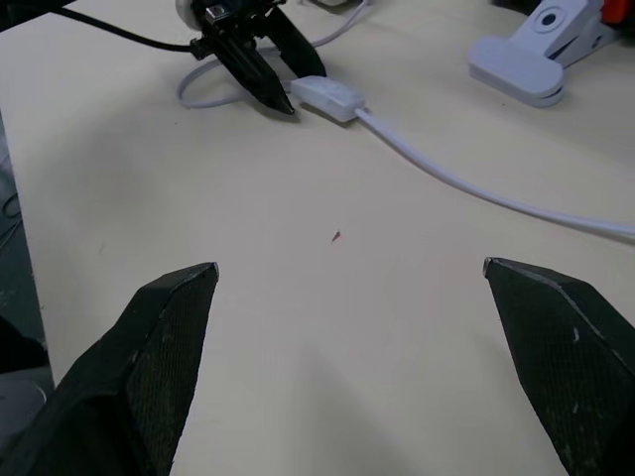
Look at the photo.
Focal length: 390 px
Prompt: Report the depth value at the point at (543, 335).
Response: About 7.6 centimeters.

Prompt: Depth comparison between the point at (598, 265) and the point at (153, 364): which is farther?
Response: The point at (598, 265).

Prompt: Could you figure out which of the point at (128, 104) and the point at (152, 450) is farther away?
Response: The point at (128, 104).

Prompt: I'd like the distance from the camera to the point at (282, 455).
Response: About 15.1 centimeters.

